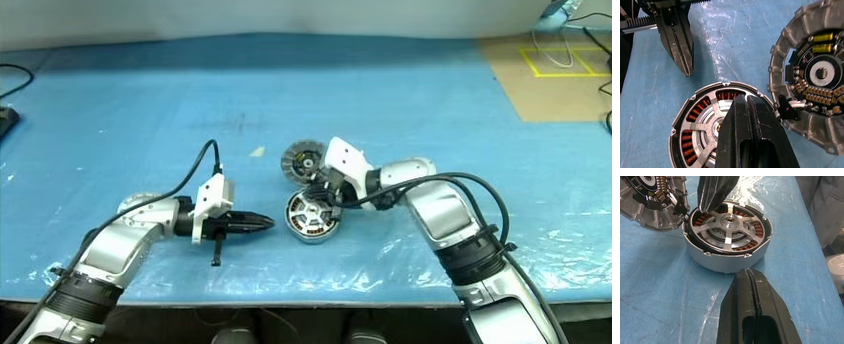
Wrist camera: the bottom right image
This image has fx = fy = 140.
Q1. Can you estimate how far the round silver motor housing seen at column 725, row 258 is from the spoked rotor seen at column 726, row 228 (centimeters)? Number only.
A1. 3.4

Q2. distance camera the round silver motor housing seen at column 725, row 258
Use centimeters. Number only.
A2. 12.2

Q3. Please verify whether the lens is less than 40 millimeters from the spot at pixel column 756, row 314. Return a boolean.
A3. False

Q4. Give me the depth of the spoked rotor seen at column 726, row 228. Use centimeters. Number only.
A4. 13.8

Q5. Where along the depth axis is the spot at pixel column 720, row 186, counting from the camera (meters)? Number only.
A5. 0.111

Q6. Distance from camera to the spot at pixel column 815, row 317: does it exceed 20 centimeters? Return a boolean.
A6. False

